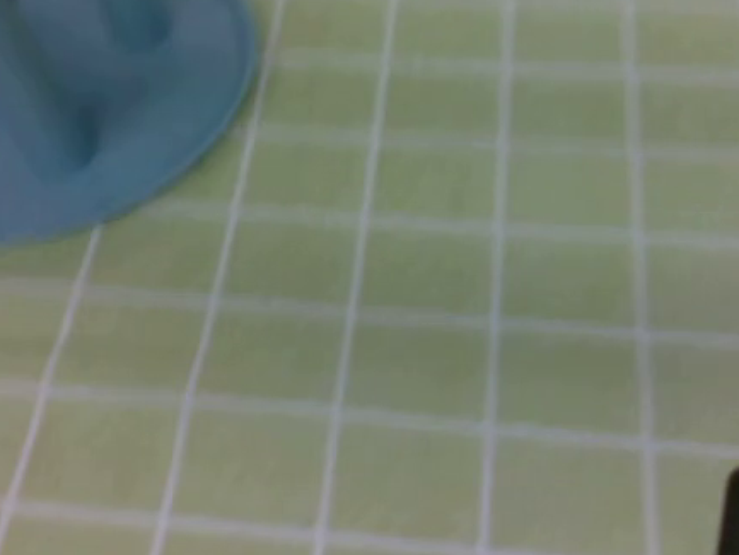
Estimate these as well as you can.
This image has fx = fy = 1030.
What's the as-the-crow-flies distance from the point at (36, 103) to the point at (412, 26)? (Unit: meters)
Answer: 0.169 meters or so.
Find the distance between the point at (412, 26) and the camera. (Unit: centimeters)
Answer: 45.8 centimeters, roughly.
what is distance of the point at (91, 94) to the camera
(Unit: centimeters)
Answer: Somewhere near 43.7 centimeters.
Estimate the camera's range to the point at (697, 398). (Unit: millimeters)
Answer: 355 millimeters, roughly.
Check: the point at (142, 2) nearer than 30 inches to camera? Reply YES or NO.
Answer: YES
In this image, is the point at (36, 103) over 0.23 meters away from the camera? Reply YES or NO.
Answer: YES
